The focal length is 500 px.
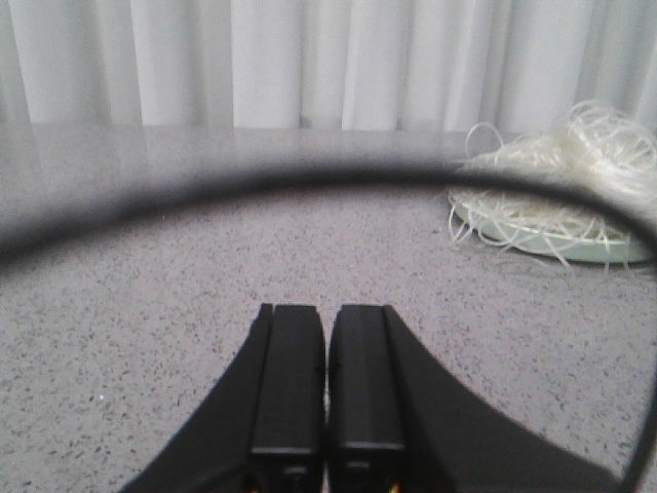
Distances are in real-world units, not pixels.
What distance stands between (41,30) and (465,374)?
0.672m

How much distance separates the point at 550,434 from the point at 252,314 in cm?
15.5

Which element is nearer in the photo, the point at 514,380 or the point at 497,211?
the point at 514,380

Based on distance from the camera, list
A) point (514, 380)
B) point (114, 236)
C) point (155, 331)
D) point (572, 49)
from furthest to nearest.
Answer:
1. point (572, 49)
2. point (114, 236)
3. point (155, 331)
4. point (514, 380)

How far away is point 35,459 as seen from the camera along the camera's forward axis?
0.626 feet

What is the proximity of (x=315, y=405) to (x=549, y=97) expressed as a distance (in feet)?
2.361

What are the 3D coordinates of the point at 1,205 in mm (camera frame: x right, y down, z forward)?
(-278, -15, 430)

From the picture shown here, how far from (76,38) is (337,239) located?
1.696 ft

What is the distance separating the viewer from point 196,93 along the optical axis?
0.711 metres

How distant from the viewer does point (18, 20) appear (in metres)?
0.630

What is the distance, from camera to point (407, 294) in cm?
30.4

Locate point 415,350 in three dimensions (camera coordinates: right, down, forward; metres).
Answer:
(0.016, 0.024, 0.094)

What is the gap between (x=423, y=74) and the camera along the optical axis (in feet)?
2.326

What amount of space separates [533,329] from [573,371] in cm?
3.5

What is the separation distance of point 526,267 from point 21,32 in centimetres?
65.6

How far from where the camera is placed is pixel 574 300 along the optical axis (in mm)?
301

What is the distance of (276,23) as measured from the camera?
652 mm

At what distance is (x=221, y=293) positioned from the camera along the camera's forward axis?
0.302 meters

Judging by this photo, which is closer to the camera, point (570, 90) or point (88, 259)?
point (88, 259)

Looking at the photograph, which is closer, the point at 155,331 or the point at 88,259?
the point at 155,331

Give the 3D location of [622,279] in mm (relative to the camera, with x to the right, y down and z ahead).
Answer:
(188, 36, 325)

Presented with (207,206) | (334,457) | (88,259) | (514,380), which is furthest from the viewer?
(207,206)

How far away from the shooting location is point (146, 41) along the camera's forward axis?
656mm
